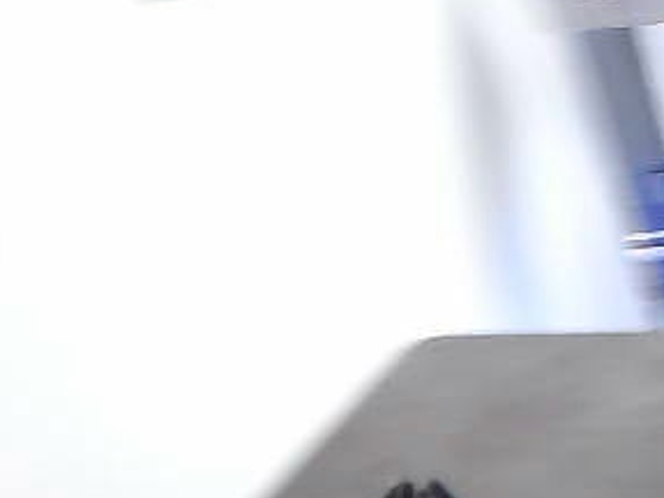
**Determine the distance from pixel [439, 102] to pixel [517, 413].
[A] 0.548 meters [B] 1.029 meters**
A

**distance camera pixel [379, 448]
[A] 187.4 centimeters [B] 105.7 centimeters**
B

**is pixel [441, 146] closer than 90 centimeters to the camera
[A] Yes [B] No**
B

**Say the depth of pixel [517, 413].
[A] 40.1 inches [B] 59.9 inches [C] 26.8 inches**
A

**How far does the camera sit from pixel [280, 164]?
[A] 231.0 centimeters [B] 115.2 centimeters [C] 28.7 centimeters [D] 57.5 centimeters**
B

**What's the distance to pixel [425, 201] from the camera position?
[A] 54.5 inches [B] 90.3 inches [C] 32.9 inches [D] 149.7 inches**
A

